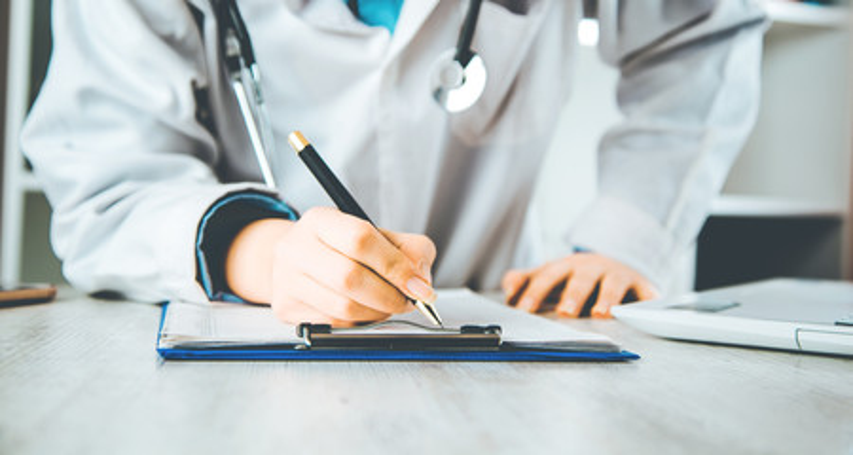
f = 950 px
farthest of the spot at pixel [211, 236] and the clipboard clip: spot at pixel [211, 236]
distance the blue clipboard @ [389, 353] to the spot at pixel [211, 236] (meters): 0.180
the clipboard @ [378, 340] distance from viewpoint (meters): 0.432
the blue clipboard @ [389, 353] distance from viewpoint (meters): 0.433
